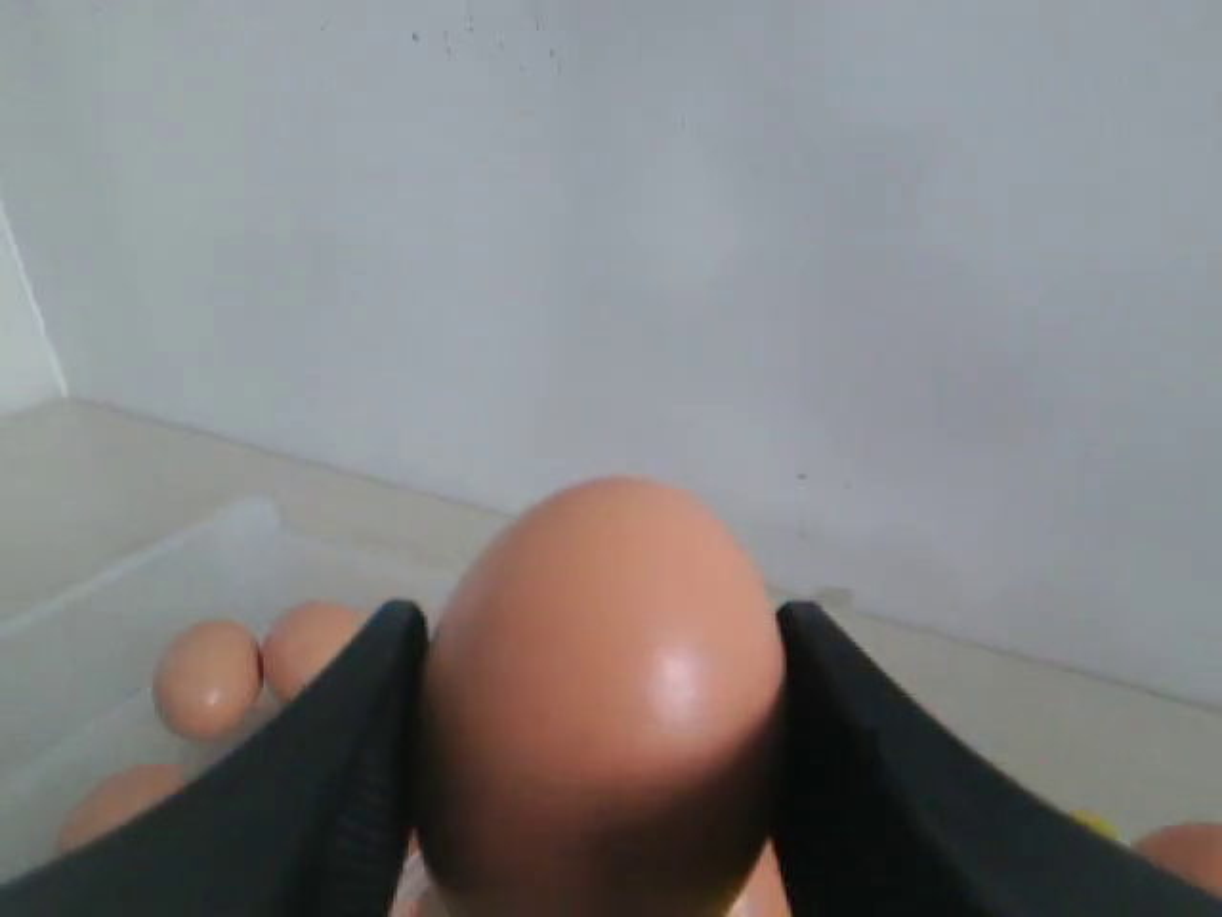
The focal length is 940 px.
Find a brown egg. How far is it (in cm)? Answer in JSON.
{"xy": [604, 669], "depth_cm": 9.8}
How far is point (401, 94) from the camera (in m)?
0.508
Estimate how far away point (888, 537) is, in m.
0.423
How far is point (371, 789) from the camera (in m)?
0.092
